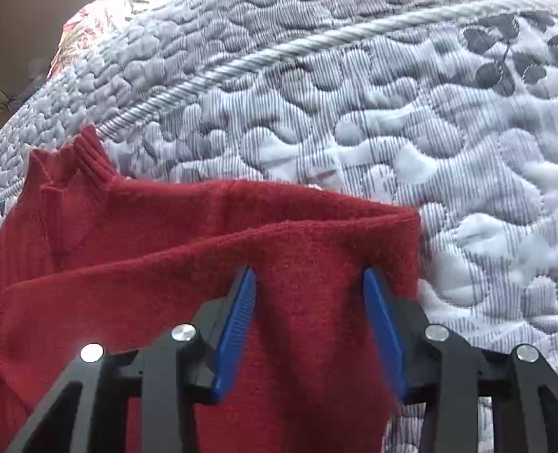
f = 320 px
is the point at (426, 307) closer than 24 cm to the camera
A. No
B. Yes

B

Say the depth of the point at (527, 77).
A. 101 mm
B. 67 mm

A

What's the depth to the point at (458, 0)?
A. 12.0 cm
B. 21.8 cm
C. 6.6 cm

A

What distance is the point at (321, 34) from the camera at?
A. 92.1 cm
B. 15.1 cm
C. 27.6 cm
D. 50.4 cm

B

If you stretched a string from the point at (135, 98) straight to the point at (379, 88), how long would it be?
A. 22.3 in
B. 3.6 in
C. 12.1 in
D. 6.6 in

D

